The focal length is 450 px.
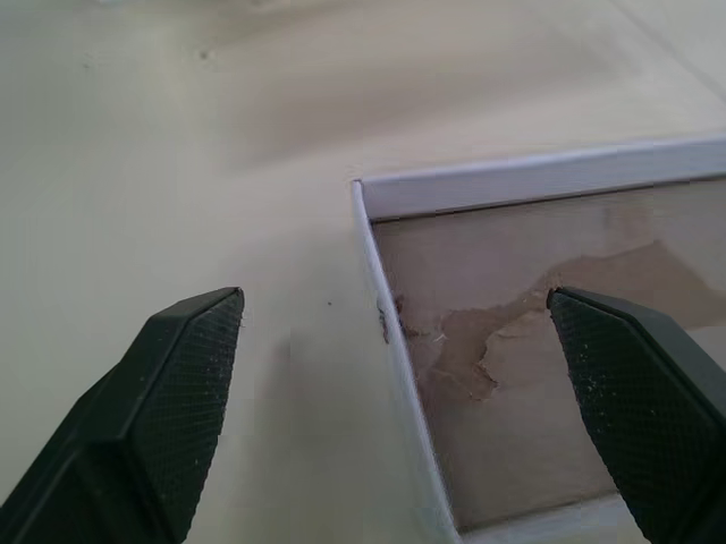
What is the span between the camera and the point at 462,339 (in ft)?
0.400

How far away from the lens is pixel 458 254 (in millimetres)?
129

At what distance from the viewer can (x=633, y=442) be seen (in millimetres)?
70

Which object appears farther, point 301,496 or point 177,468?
point 301,496

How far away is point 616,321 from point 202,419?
0.073 m

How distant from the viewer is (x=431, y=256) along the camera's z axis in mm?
128

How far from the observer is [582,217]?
0.142 meters

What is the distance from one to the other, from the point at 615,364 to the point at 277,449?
73mm

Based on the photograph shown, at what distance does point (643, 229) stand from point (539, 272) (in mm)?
44

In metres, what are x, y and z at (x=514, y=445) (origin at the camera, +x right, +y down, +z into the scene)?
(0.037, 0.041, 0.105)

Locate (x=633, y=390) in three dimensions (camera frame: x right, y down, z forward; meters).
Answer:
(0.044, 0.019, 0.070)

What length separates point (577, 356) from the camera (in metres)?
0.089

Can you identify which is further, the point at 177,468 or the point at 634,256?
the point at 634,256

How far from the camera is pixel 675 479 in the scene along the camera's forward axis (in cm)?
6.2

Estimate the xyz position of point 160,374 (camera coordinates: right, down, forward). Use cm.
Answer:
(-2.8, 1.5, 6.3)

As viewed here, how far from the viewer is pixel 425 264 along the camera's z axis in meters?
0.127

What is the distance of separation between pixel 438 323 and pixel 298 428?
52 millimetres

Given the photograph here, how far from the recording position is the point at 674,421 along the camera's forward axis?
0.204 ft

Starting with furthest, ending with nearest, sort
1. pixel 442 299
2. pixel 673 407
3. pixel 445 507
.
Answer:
pixel 442 299 > pixel 445 507 > pixel 673 407

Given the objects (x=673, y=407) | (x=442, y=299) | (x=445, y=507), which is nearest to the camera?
(x=673, y=407)

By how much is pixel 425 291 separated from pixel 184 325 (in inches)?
2.77

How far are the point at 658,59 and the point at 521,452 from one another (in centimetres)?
19.9

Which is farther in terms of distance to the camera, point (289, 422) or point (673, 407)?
point (289, 422)
